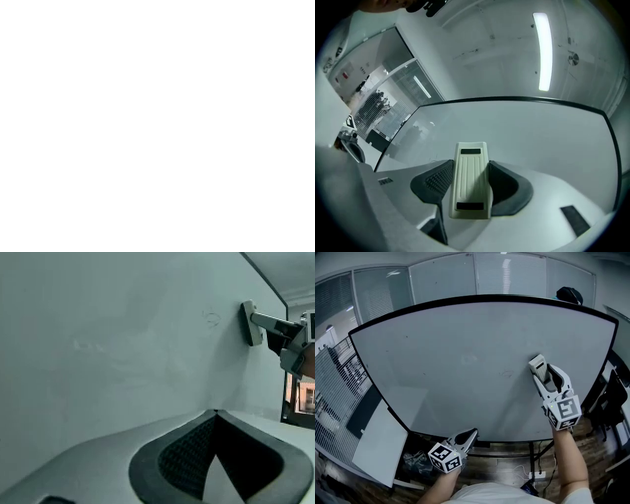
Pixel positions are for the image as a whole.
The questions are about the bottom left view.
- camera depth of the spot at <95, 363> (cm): 20
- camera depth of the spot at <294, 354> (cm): 23
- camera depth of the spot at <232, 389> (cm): 32
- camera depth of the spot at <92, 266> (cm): 18
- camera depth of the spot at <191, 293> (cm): 25
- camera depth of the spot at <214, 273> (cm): 26
